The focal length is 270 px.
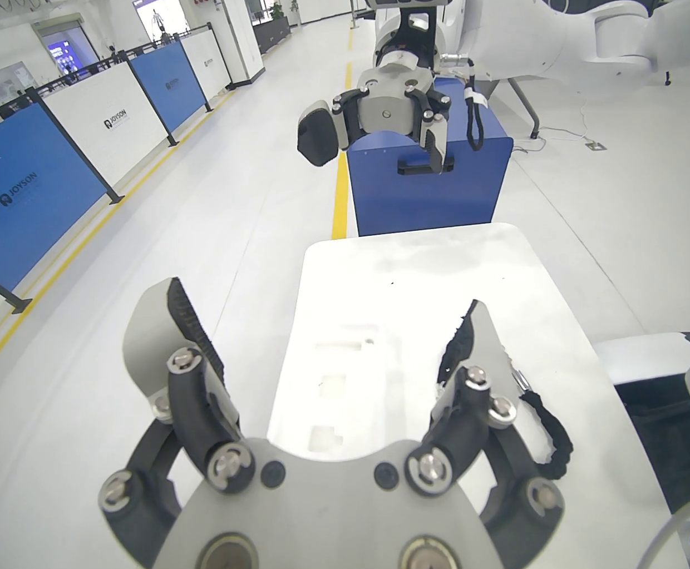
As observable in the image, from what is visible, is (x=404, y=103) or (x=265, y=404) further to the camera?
(x=265, y=404)

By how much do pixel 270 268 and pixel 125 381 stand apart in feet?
3.200

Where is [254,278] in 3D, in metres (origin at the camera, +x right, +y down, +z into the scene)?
(-0.557, -0.034, 1.615)

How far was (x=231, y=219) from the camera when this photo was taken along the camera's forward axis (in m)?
2.093

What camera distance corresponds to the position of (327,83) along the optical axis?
4.130 meters

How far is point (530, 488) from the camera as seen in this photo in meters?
0.063

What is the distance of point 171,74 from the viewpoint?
3583 millimetres

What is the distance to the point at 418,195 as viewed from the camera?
762 millimetres

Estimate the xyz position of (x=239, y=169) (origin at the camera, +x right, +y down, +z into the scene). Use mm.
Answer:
(-1087, -1190, 2680)

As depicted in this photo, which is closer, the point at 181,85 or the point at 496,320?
the point at 496,320

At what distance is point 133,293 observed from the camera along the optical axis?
1.701 m

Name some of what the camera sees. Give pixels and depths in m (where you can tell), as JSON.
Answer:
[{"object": "cable lock", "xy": [550, 431]}, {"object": "blue cabinet", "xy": [431, 201], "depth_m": 0.771}]

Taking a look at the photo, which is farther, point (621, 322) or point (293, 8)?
point (293, 8)

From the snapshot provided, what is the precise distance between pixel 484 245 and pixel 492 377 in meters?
0.714

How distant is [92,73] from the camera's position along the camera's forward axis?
2474 mm

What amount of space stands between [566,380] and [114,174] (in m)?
4.057

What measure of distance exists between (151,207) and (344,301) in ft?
9.060

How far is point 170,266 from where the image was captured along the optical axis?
1833mm
